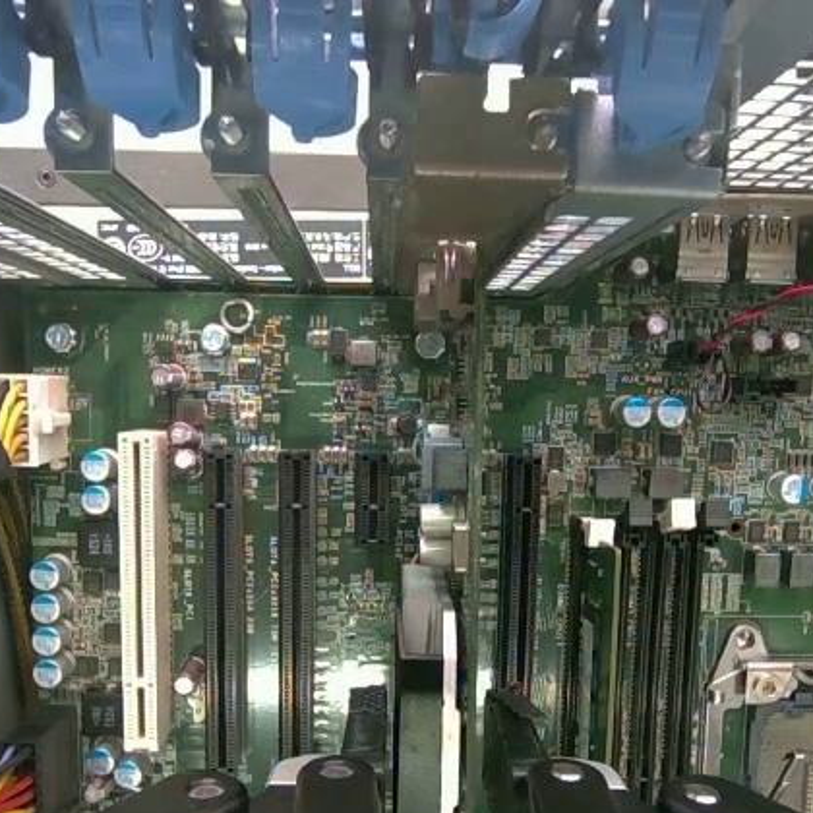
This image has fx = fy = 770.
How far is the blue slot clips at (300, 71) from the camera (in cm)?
9.1
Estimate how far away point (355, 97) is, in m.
0.091
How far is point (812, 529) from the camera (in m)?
0.216
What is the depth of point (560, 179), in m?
0.096
